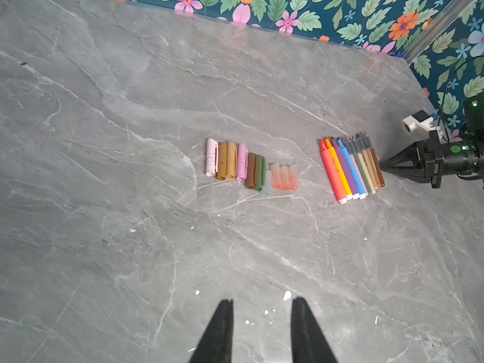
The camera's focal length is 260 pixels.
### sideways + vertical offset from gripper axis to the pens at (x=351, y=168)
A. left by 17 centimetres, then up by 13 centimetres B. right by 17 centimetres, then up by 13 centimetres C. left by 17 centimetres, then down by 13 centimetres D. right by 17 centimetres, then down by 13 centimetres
D. right by 17 centimetres, then down by 13 centimetres

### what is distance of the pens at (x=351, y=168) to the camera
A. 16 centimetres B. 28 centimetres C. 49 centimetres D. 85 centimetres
C. 49 centimetres

